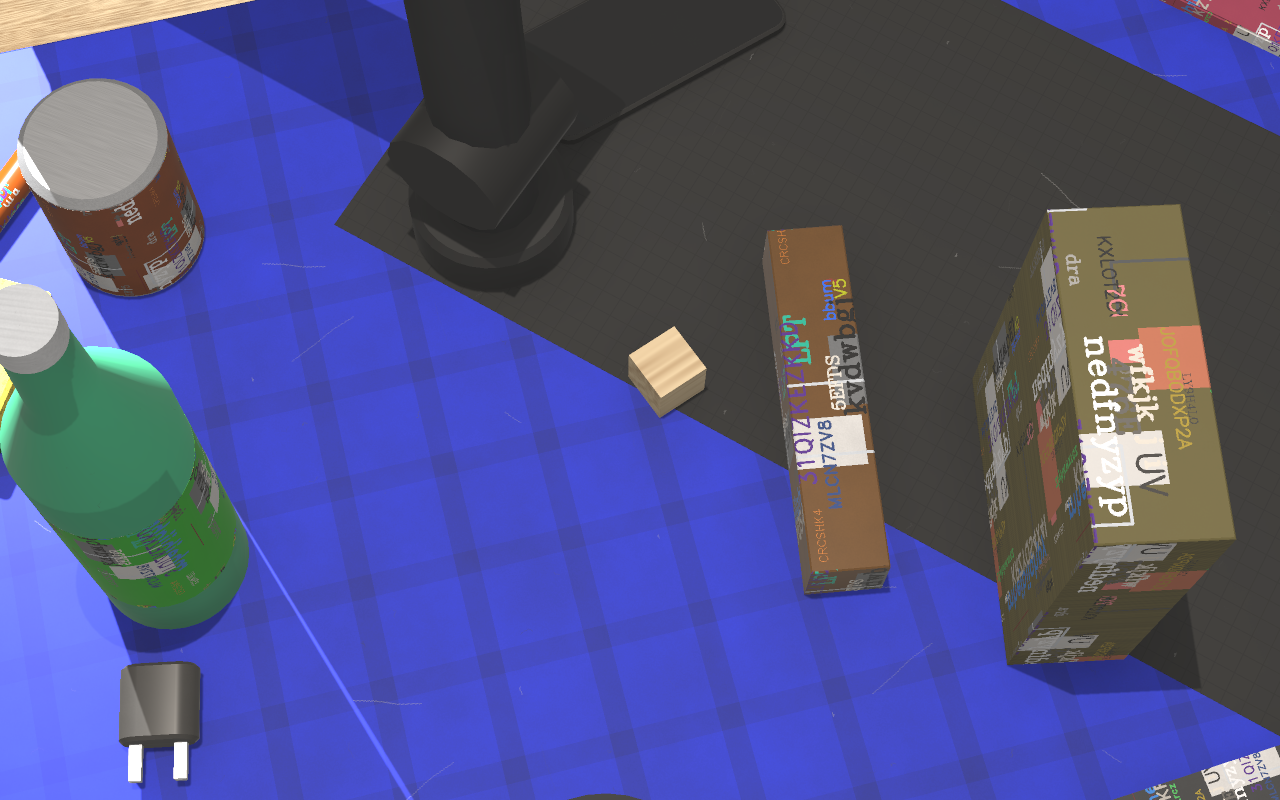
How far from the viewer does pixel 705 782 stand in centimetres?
101.5

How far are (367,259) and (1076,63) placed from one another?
0.41 m

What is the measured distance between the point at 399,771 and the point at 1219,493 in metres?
0.42

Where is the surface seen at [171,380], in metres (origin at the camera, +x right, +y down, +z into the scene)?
(-0.247, -0.010, 1.089)

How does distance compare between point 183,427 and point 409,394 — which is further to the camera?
point 409,394

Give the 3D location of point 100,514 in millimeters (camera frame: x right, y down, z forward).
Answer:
(-228, 48, 870)

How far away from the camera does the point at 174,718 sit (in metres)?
1.00

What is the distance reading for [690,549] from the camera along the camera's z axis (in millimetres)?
1059

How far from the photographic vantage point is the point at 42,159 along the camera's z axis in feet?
3.32

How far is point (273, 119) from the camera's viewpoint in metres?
1.15

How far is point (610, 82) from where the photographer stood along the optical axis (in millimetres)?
1149

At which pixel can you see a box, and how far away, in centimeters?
(824, 411), 104.6 centimeters

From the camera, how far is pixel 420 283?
1.11m

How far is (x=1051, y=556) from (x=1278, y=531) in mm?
199

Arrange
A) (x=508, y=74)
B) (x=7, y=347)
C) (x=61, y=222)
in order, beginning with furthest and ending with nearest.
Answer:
(x=61, y=222) → (x=508, y=74) → (x=7, y=347)

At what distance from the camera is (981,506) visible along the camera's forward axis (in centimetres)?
107.0

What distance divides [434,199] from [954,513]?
1.025 ft

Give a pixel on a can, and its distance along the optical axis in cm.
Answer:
(112, 186), 100.7 cm
